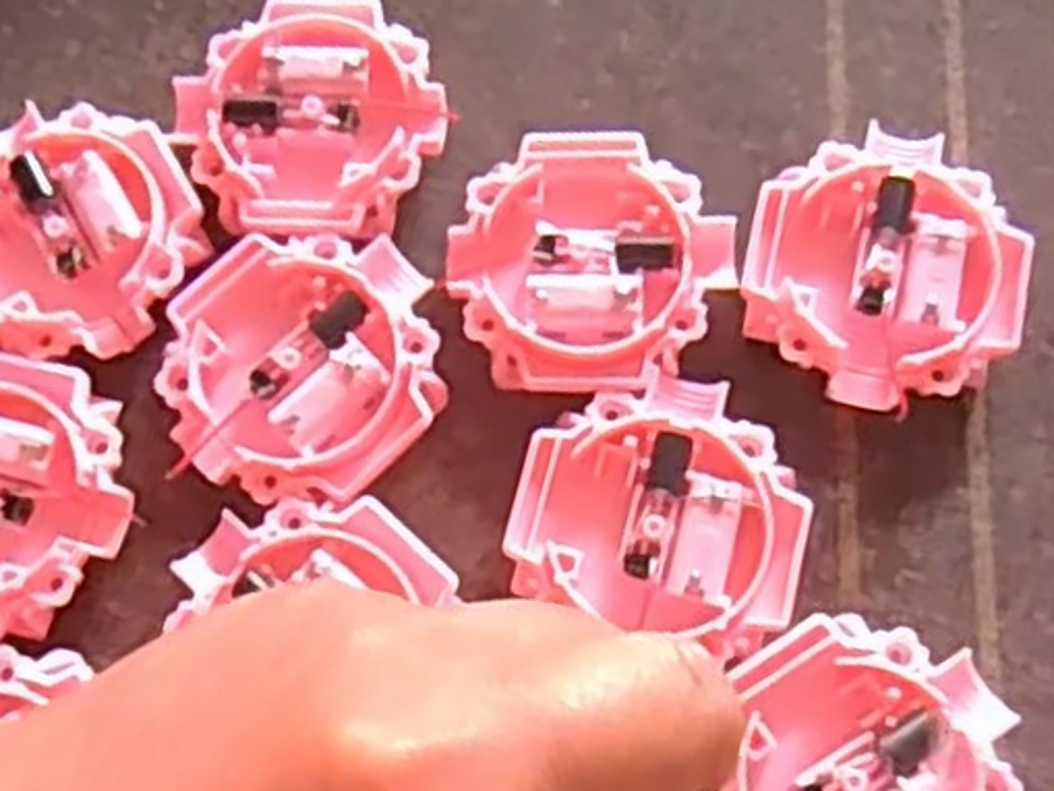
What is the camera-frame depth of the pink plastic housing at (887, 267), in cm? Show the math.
Edge pixels: (739, 271), (1032, 269)
True span across the view ≈ 5.7 cm
Span in pixels = √((1032 - 739)² + (271 - 269)²) = 293 px
Focal length ≈ 1340 px
Distance = focal length · true span / span in pixels = 1340 · 5.7 / 293 = 26.1 cm
